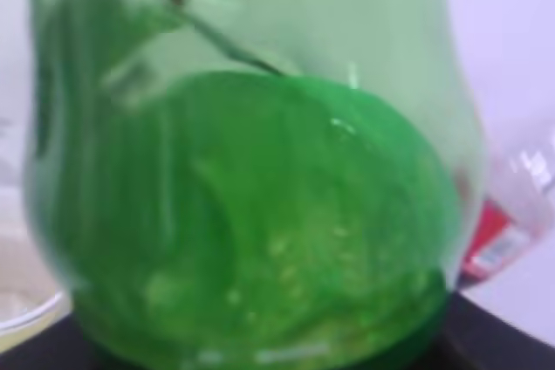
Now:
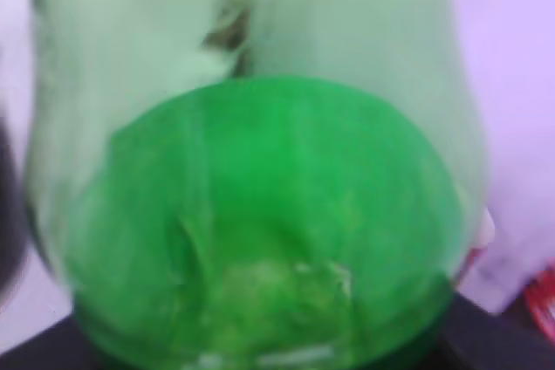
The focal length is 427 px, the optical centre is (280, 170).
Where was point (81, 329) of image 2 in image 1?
on the gripper
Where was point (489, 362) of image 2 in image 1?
on the gripper
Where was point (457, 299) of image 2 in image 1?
on the gripper
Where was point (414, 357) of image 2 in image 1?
on the gripper
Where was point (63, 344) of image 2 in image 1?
on the gripper
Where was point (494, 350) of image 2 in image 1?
on the gripper
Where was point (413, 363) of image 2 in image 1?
on the gripper
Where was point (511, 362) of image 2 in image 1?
on the gripper
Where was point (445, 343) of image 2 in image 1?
on the gripper
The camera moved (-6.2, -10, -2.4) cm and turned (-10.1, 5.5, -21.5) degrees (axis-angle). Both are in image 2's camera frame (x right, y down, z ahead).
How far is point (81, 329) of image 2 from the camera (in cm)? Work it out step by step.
Match in image 1: it moves with the camera, so can't triangulate
Depth by eye ≈ 7.3 cm
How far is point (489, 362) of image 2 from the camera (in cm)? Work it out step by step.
Match in image 1: it moves with the camera, so can't triangulate
Depth by eye ≈ 6.1 cm
